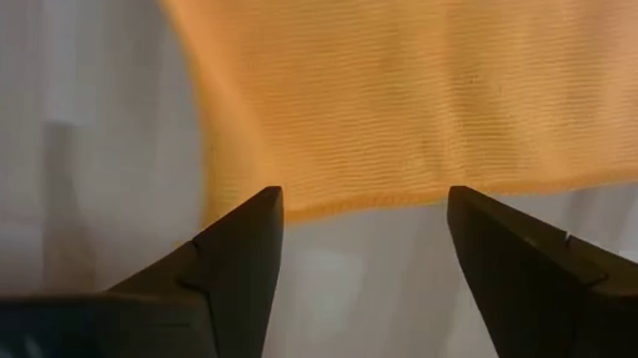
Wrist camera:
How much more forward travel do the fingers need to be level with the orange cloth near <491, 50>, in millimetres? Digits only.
49

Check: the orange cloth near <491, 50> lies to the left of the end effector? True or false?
false

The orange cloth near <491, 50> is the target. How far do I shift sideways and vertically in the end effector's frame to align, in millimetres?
right by 44, then up by 34

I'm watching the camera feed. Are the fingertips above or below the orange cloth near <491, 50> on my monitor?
below

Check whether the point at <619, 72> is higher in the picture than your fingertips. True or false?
true

